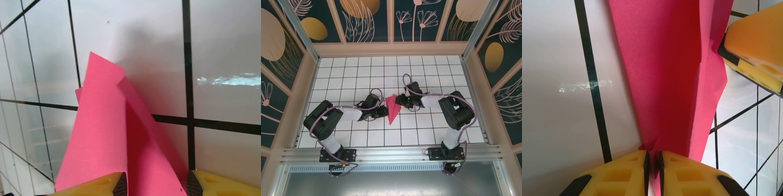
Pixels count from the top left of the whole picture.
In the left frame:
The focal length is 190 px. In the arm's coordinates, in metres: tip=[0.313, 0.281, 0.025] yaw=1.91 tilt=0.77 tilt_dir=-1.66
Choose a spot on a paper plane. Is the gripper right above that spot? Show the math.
Paper plane: pixel (105, 137)
Spot straight below the gripper: (170, 172)
Gap right in the image ≈ -0.056 m
Gap up in the image ≈ 0.008 m
Image right, in the arm's axes = (cos(yaw), sin(yaw)) = (cos(1.91), sin(1.91)) = (-0.333, 0.943)
Image up, in the arm's axes = (-sin(yaw), cos(yaw)) = (-0.943, -0.333)
Move = gap right × image right + gap up × image up = -0.056 × (-0.333, 0.943) + 0.008 × (-0.943, -0.333) = (0.011, -0.055) m
New position = tip + move = (0.313, 0.281) + (0.011, -0.055) = (0.324, 0.226) m
Length of the move = √(0.011² + (-0.055)²) = 0.056 m
Lined up (within 0.02 m)? 0.056 ≥ 0.02, so no
